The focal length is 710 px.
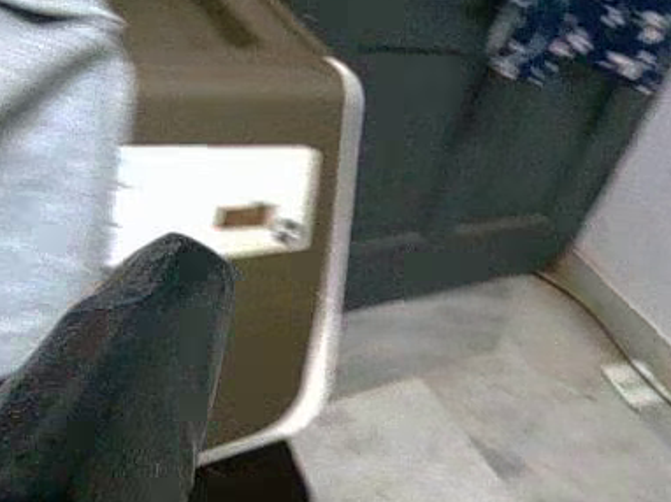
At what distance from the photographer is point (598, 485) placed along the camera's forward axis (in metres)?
1.098

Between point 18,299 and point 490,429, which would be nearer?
point 18,299

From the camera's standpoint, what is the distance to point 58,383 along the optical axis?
6.7 centimetres

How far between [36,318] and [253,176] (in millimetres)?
109

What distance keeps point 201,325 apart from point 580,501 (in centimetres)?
111.8

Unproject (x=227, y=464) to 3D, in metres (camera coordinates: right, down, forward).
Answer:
(-0.071, 0.142, 0.482)

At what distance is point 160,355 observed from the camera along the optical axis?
77 mm

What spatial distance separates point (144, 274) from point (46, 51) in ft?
0.617

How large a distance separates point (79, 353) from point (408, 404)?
109.3 centimetres

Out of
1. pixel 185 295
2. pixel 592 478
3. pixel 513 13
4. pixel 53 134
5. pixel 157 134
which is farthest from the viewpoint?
pixel 592 478

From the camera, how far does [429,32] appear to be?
929mm

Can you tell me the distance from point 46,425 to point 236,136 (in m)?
0.255

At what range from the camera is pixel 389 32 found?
2.958ft

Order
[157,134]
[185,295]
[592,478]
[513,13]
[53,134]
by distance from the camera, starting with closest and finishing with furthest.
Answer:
1. [185,295]
2. [53,134]
3. [157,134]
4. [513,13]
5. [592,478]

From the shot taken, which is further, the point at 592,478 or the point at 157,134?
the point at 592,478

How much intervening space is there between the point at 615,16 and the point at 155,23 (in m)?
0.844

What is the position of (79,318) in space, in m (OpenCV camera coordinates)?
(-0.027, 0.007, 0.078)

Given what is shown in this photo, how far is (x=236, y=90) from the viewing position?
304 mm

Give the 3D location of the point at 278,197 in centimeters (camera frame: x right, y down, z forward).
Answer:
(-2.6, -2.5, 33.3)

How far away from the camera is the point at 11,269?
24.6cm

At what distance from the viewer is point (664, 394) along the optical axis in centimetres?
129.2

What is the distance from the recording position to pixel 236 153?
12.27 inches
